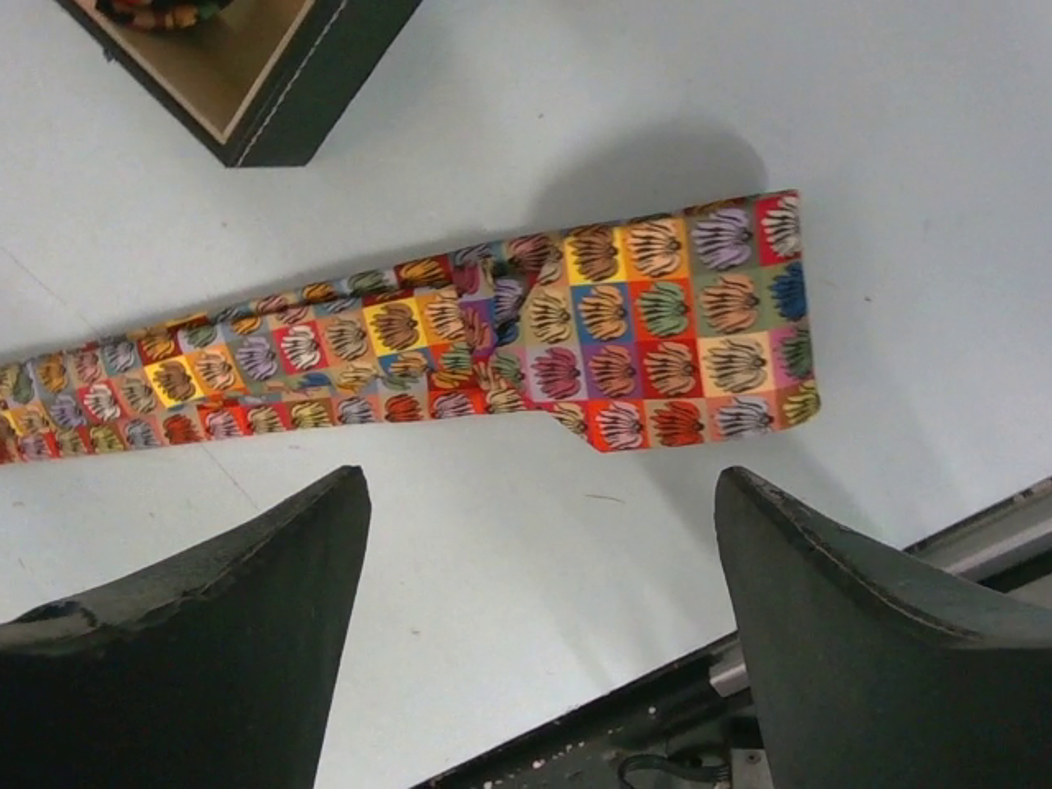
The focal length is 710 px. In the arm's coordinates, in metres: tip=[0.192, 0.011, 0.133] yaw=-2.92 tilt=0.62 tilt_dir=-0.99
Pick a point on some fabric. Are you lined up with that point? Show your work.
Fabric: pixel (625, 324)
Going straight down, the gripper lands at: (618, 356)
Gap right in the picture ≈ 0.002 m
Gap up in the picture ≈ 0.012 m
Picture right, in the arm's axes = (cos(yaw), sin(yaw)) = (cos(-2.92), sin(-2.92)) = (-0.976, -0.220)
Picture up, in the arm's axes = (-sin(yaw), cos(yaw)) = (0.220, -0.976)
Move = gap right × picture right + gap up × picture up = 0.002 × (-0.976, -0.220) + 0.012 × (0.220, -0.976) = (0.001, -0.012) m
New position = tip + move = (0.192, 0.011) + (0.001, -0.012) = (0.193, -0.001) m
Length of the move = √(0.001² + (-0.012)²) = 0.012 m
Lined up (within 0.02 m)? 0.012 < 0.02, so yes
